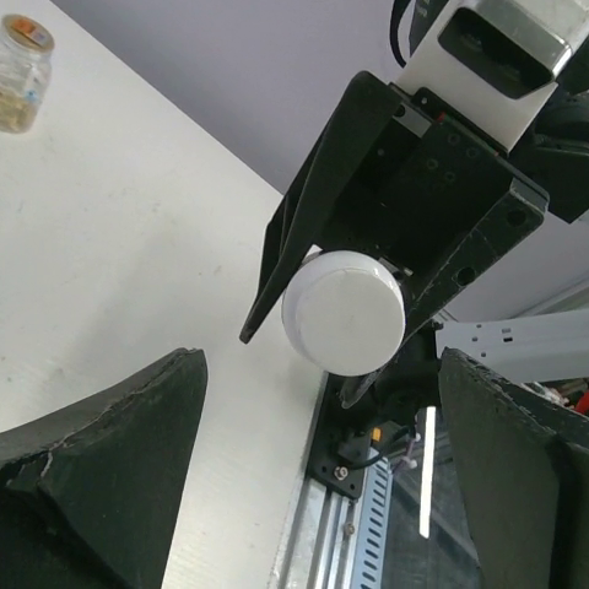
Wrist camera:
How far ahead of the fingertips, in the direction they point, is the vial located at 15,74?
32.5 cm
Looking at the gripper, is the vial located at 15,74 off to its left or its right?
Left
